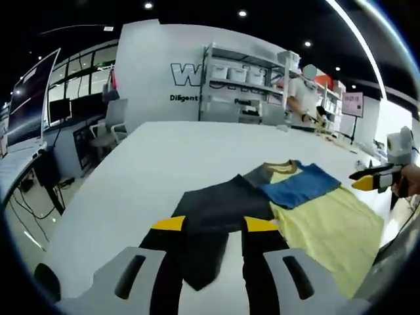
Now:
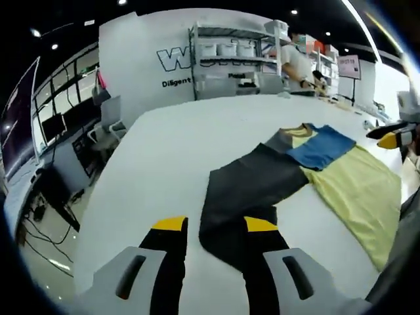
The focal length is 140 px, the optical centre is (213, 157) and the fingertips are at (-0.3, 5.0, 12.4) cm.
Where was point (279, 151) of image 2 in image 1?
[254, 185]
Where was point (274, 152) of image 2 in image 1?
[249, 185]
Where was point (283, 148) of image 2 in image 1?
[259, 182]
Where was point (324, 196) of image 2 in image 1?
[285, 234]
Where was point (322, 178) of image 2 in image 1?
[288, 217]
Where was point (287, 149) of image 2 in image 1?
[263, 184]
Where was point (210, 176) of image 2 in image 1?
[183, 195]
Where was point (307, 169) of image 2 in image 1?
[276, 206]
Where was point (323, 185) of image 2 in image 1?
[287, 223]
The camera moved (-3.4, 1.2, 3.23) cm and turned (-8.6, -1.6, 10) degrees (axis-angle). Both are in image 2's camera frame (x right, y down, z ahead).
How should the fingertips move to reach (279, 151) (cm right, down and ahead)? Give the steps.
Match in image 1: (254, 185)
Lens distortion: too large to triangulate
Depth ≈ 28.3 cm
Right of the camera ≈ 14.5 cm
Down from the camera ≈ -1.2 cm
From the fingertips = (right, down, depth) − fingertips = (14.5, -1.2, 28.3) − (-0.3, 5.0, 12.4) = (14.8, -6.2, 15.9) cm
Between the fingers? no
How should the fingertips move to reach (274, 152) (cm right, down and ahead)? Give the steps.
Match in image 1: (249, 185)
Lens distortion: too large to triangulate
Depth ≈ 28.2 cm
Right of the camera ≈ 13.3 cm
Down from the camera ≈ -1.0 cm
From the fingertips = (right, down, depth) − fingertips = (13.3, -1.0, 28.2) − (-0.3, 5.0, 12.4) = (13.6, -6.0, 15.8) cm
Between the fingers? no
